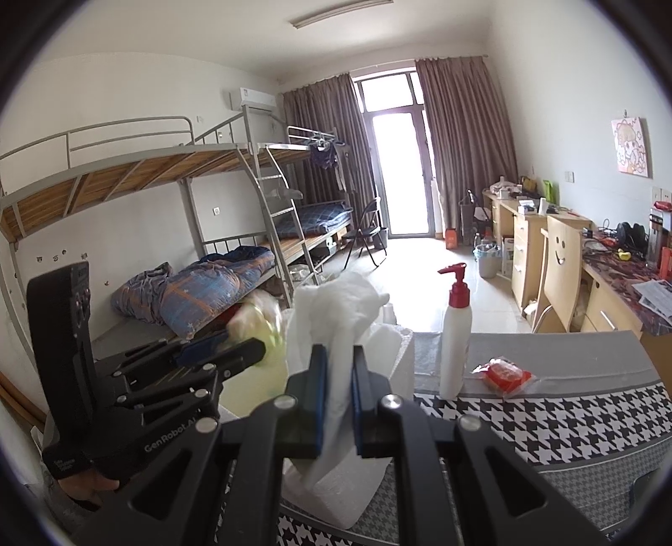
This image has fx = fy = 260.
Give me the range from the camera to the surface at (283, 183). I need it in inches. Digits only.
78.1
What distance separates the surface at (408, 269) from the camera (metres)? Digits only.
2.735
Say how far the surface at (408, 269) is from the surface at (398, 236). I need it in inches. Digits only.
50.2
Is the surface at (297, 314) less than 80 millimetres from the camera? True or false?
False
